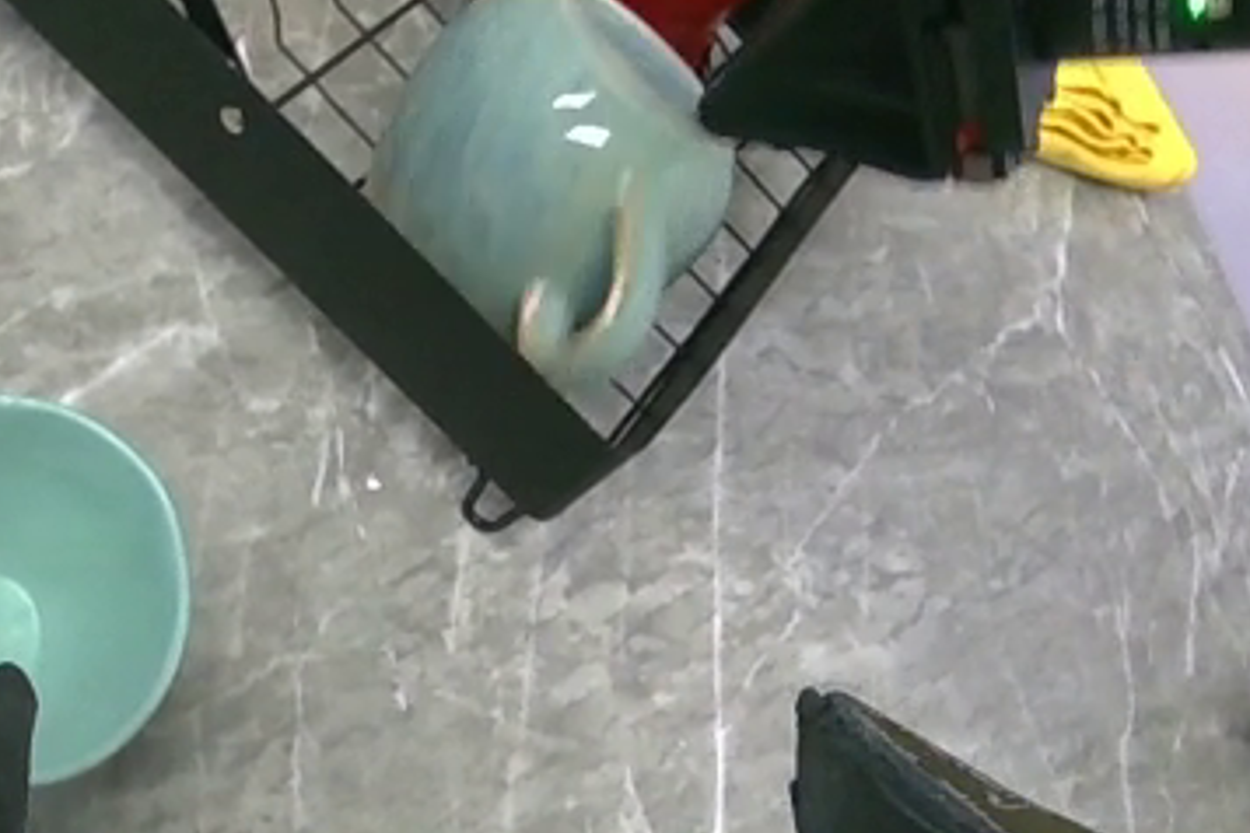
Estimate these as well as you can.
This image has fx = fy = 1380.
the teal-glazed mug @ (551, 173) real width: 10 cm
